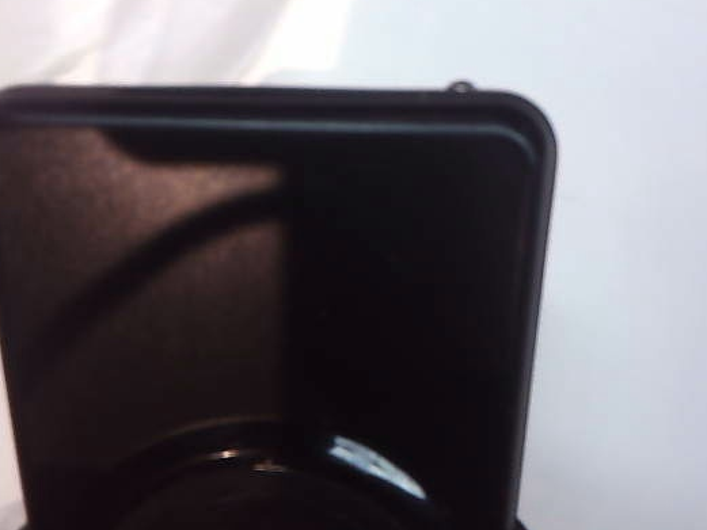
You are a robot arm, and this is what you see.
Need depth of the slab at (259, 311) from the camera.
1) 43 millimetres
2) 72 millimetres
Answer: 2
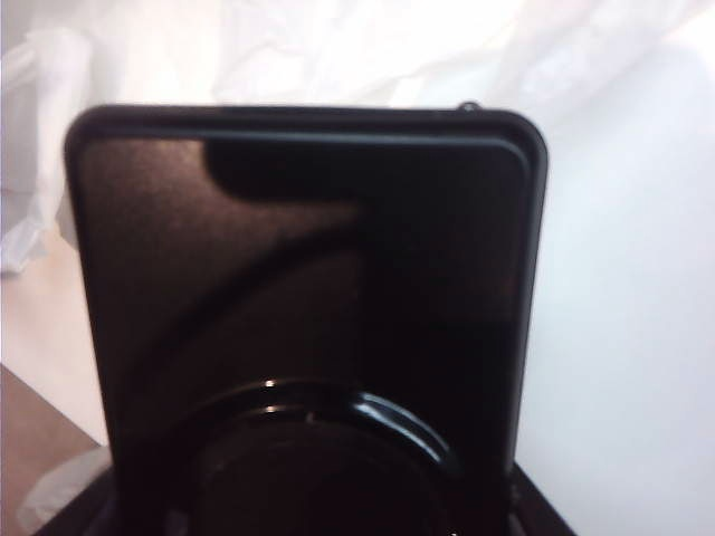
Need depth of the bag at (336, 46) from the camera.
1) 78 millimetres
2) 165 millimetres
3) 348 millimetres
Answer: 2
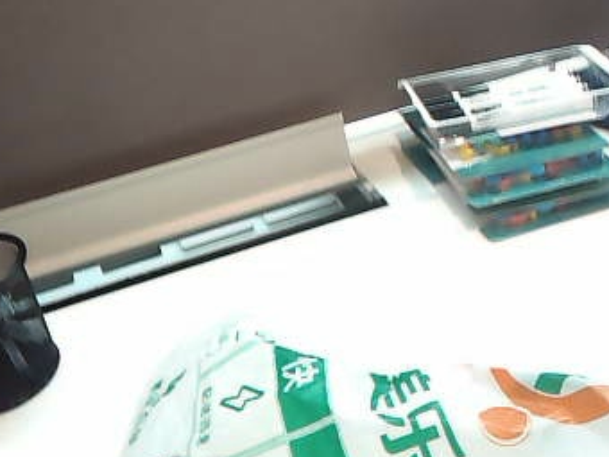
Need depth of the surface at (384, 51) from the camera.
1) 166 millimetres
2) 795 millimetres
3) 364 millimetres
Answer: 2
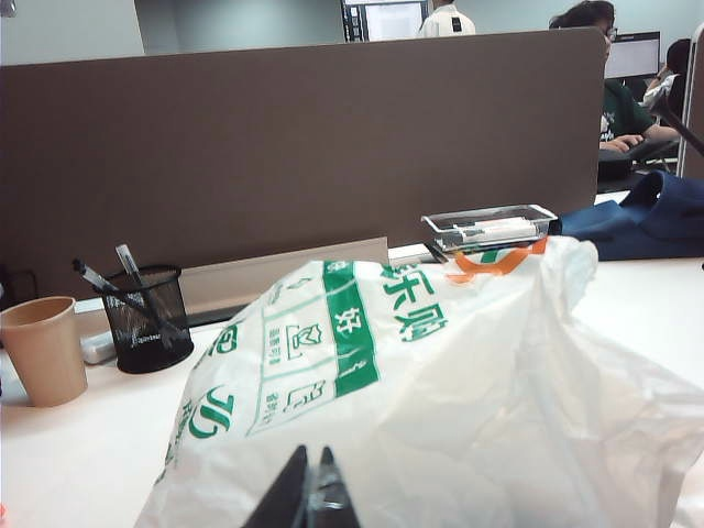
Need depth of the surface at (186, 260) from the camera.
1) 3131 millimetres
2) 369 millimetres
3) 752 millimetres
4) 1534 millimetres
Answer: 3
